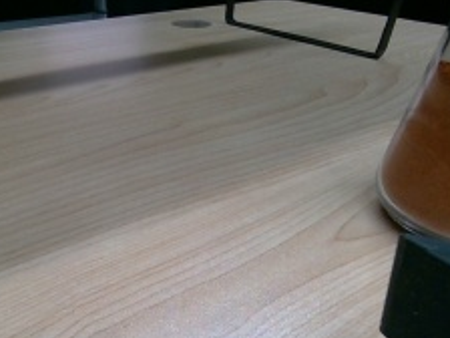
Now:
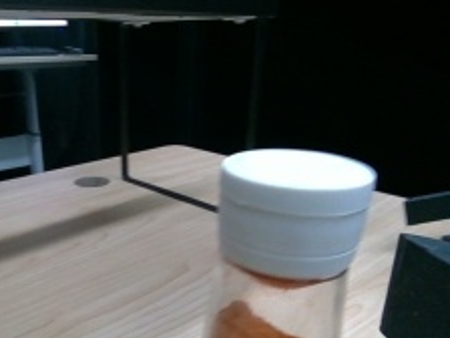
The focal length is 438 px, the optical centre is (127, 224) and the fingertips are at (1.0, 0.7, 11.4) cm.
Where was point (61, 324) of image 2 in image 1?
[189, 129]
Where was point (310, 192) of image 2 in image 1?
out of view
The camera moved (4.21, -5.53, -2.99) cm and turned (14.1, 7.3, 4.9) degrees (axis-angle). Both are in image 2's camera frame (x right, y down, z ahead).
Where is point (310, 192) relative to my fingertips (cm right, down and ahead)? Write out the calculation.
In image 1: out of view, so can't triangulate
Estimated depth ≈ 16.9 cm
Right of the camera = (x - centre x) × depth / focal length = (310 - 127) × 16.9 / 438 = 7.1 cm
Down from the camera = (y - centre y) × depth / focal length = (192 - 224) × 16.9 / 438 = -1.2 cm
Offset = (right, down, depth) - fingertips = (7.1, -1.2, 16.9) - (1.0, 0.7, 11.4) = (6.1, -1.9, 5.5) cm
Between the fingers? no
